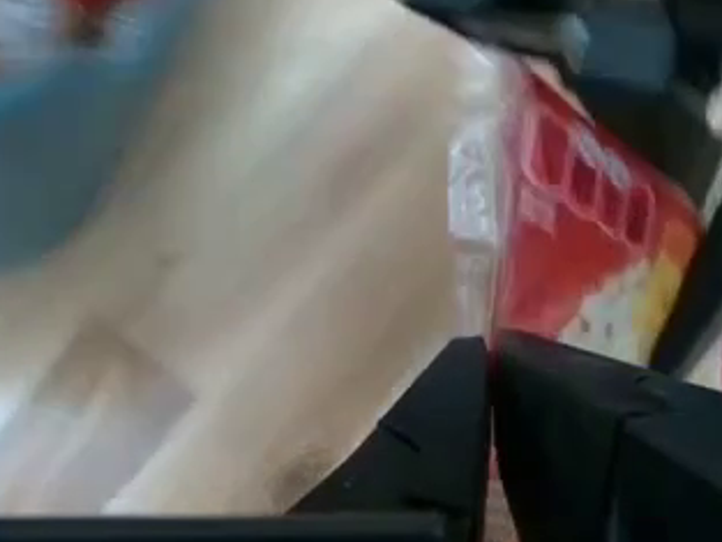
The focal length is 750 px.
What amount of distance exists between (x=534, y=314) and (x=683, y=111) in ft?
0.23

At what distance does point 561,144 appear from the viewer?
13.2 cm

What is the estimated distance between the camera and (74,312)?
22.8 centimetres

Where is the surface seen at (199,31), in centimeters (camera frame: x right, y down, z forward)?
(-5.6, -8.4, 26.1)

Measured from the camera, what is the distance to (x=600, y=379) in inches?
3.12

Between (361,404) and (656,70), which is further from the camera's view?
(361,404)

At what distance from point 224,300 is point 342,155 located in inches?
2.54

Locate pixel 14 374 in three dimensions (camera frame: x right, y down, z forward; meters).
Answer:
(-0.097, 0.029, 0.220)

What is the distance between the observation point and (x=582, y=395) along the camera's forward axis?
72 mm

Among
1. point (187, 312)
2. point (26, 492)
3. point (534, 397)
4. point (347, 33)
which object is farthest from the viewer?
point (347, 33)

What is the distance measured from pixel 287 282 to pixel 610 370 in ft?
0.55

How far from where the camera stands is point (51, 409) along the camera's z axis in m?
0.22

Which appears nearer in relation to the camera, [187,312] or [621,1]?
[621,1]

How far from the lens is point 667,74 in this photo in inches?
6.13

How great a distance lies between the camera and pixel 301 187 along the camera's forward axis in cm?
25.3

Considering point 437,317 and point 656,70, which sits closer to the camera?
point 656,70

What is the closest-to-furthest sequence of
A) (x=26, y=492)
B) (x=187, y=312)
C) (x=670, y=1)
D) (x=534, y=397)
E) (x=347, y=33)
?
1. (x=534, y=397)
2. (x=670, y=1)
3. (x=26, y=492)
4. (x=187, y=312)
5. (x=347, y=33)

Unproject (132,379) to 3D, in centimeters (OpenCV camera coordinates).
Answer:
(-6.7, 3.2, 22.6)

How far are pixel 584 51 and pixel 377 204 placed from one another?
0.11 metres

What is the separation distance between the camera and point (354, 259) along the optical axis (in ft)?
0.82

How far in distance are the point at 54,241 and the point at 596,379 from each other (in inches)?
7.56

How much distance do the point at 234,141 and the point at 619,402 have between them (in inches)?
7.98

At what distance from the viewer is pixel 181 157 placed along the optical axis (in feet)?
0.81
